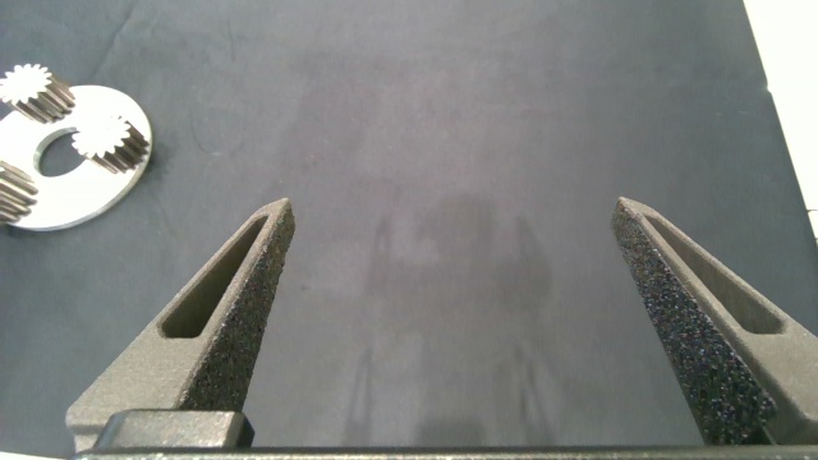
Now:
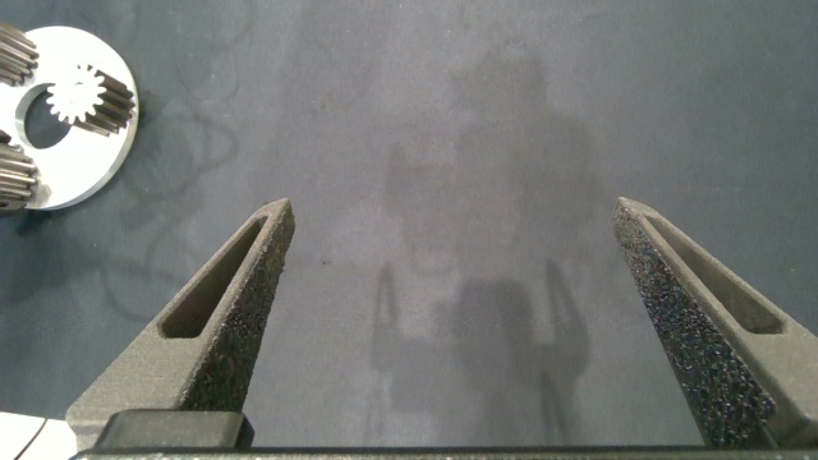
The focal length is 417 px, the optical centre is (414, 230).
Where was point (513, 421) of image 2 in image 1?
[472, 436]
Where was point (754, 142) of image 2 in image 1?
[652, 203]
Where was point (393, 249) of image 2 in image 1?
[366, 278]
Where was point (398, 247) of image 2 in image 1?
[371, 276]
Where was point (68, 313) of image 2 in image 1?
[36, 334]
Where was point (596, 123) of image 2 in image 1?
[534, 184]
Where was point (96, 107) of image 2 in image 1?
[116, 148]
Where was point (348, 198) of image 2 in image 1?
[330, 235]
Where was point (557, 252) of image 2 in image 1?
[508, 283]
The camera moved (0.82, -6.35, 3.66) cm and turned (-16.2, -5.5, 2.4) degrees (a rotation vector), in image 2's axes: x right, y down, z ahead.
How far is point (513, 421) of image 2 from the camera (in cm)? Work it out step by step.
Same point in image 1: (472, 436)
Lens distortion: small
Corrected for the turn = (472, 436) rotated by (16.2, 5.5, -2.4) degrees = (512, 303)
Parallax in y = 303 − 421 = -118 px
Pixels from centre = 303 − 230 = 73 px
Depth = (focal length × move down − pixels from centre × move ahead) ÷ parallax = (417 × (-6.35) − 73 × 3.66) ÷ (-118) = (-2647.95 − 267.18) ÷ (-118) = -2915.13 ÷ (-118) = 24.7 cm
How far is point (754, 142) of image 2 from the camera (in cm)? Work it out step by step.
Same point in image 1: (652, 203)
Lens distortion: small
Corrected for the turn = (652, 203) rotated by (16.2, 5.5, -2.4) degrees = (723, 60)
Parallax in y = 60 − 142 = -82 px
Pixels from centre = 60 − 230 = -170 px
Depth = (focal length × move down − pixels from centre × move ahead) ÷ parallax = (417 × (-6.35) − (-170) × 3.66) ÷ (-82) = (-2647.95 − (-622.2)) ÷ (-82) = -2025.75 ÷ (-82) = 24.7 cm
